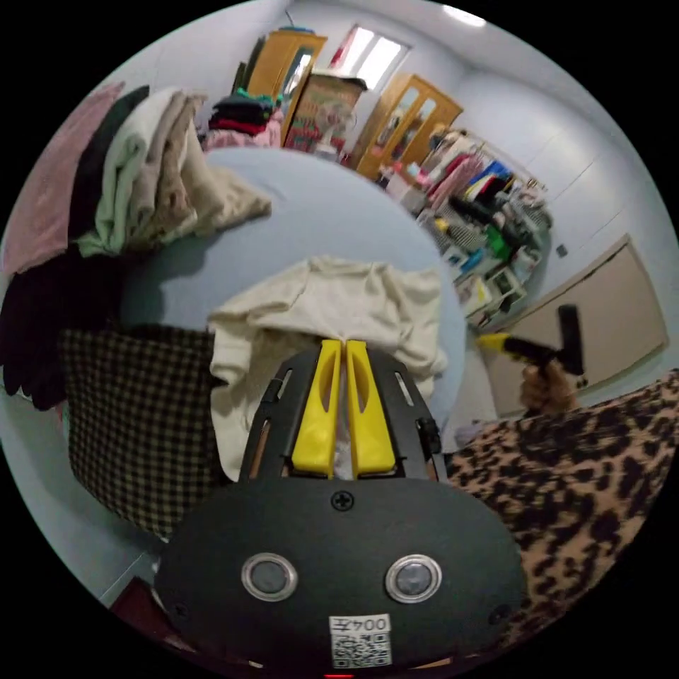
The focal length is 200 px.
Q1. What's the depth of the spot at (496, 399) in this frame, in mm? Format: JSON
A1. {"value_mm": 2103}

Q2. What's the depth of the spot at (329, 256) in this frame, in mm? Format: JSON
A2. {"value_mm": 521}

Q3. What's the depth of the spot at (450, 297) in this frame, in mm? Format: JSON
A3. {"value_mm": 692}

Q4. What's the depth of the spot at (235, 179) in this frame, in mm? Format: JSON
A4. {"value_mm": 475}

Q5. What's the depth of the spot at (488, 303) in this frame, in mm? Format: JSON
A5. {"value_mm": 1780}

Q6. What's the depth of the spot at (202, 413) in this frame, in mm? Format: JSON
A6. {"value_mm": 245}

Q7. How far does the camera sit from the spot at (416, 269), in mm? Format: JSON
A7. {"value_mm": 666}

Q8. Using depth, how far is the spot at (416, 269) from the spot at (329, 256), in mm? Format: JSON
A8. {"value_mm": 337}

